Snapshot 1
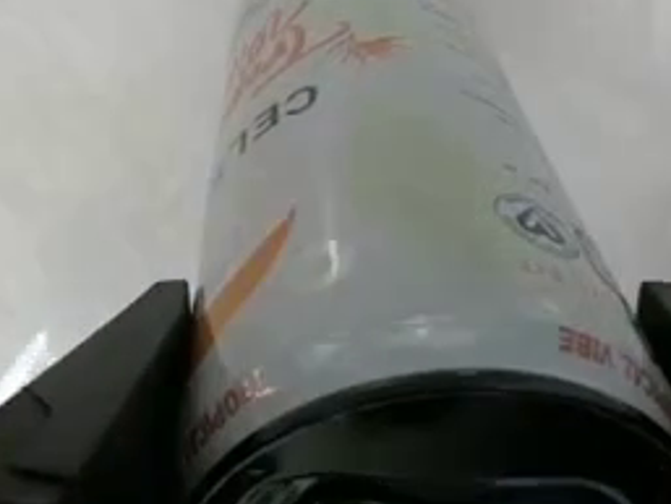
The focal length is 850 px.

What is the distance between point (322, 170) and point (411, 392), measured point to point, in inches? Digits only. 1.3
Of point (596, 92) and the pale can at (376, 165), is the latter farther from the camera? No.
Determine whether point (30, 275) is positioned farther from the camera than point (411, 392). Yes.
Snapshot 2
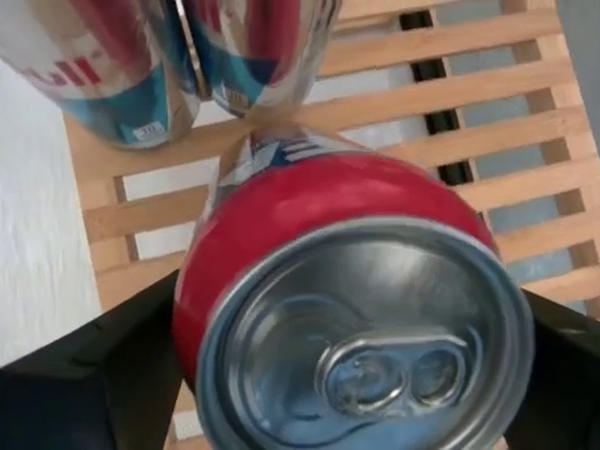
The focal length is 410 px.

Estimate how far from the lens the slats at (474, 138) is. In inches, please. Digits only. 8.0
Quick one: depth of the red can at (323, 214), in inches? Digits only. 2.6
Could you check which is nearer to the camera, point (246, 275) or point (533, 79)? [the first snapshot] point (246, 275)
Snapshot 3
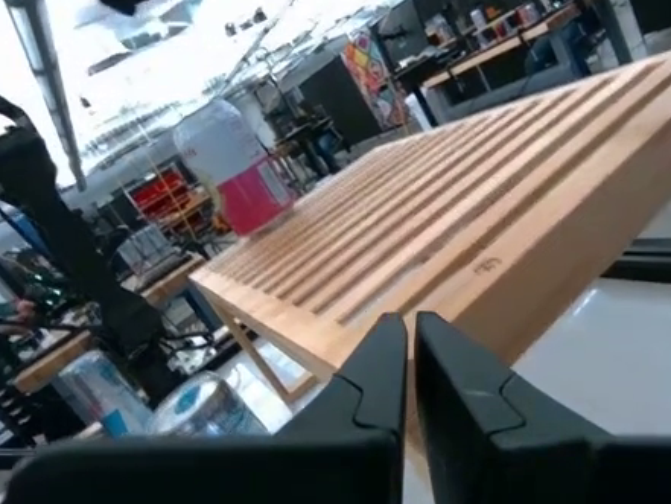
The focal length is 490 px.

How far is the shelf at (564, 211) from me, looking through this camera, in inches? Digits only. 6.1
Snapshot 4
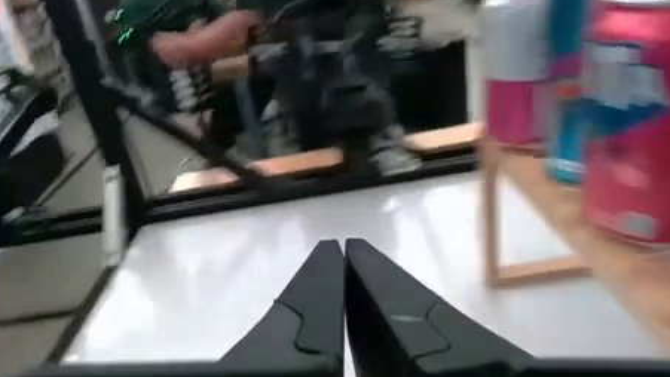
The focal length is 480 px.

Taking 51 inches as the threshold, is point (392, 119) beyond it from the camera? No.
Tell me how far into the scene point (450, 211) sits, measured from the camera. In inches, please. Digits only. 25.8
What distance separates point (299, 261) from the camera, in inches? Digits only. 23.5
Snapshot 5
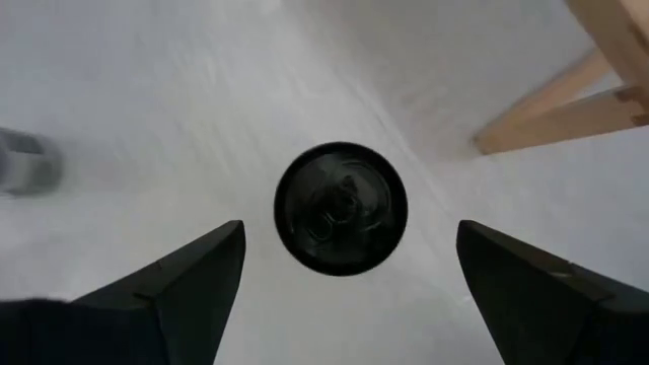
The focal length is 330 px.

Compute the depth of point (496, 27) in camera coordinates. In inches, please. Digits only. 11.4
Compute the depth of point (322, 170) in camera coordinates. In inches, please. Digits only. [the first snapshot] 3.8
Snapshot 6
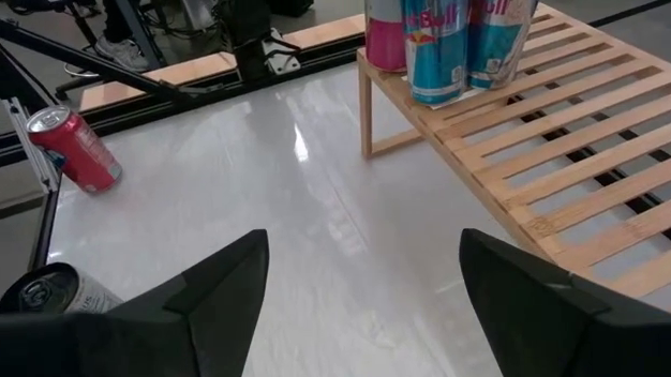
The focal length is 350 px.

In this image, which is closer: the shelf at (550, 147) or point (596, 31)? shelf at (550, 147)
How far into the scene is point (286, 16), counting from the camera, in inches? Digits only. 105.4
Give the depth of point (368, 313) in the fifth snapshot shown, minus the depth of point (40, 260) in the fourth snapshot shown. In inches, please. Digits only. -16.6
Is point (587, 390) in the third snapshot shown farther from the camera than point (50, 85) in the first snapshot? Yes.
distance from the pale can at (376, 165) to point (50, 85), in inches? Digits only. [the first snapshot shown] 7.5
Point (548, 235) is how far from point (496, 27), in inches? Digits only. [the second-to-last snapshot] 7.4
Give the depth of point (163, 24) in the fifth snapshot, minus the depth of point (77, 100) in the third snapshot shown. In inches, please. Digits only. -152.7
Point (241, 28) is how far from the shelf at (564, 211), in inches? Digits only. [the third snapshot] 190.5
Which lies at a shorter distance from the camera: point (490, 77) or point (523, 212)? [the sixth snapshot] point (523, 212)
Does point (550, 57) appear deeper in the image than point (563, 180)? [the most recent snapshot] Yes.
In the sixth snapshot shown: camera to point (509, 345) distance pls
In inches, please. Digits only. 3.2
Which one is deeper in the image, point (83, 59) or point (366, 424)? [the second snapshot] point (83, 59)
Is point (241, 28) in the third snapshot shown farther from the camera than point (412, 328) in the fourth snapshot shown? Yes.
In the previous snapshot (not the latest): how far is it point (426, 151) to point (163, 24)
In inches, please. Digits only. 10.3
